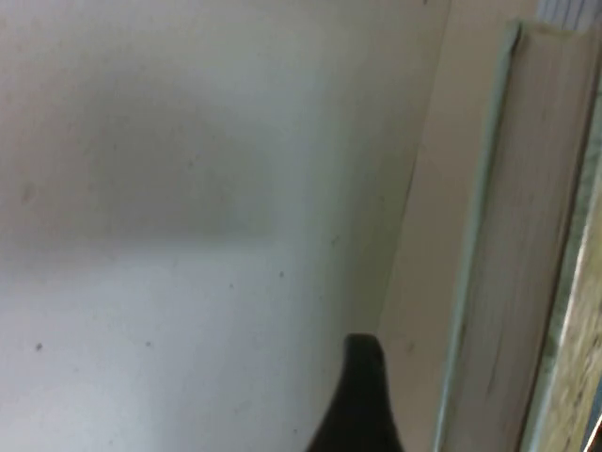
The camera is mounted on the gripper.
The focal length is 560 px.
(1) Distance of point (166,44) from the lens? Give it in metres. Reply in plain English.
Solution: Point (166,44) has a depth from the camera of 0.136 m.
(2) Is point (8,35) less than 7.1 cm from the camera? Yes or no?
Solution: No
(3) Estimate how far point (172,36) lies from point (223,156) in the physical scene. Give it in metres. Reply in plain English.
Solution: distance from point (223,156) to point (172,36) is roughly 0.034 m
